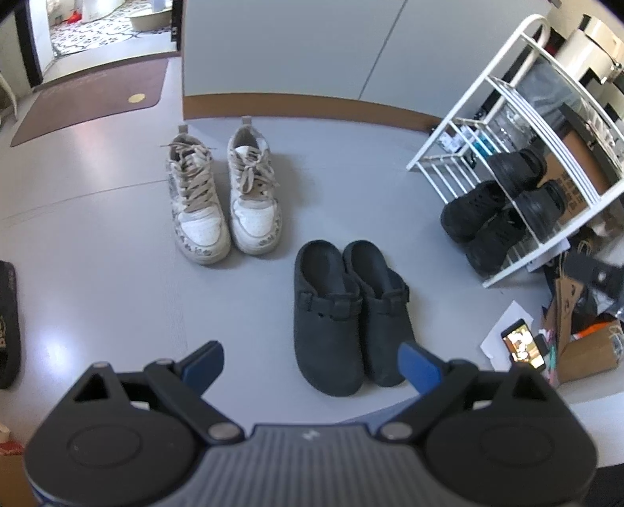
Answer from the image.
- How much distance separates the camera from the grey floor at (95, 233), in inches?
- 19.8 in
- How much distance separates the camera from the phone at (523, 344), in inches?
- 23.4 in
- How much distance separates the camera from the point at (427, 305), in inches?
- 24.7 in
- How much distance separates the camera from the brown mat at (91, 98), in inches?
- 26.9 in
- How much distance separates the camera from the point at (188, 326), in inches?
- 18.8 in
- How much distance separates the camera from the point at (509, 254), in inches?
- 30.4 in
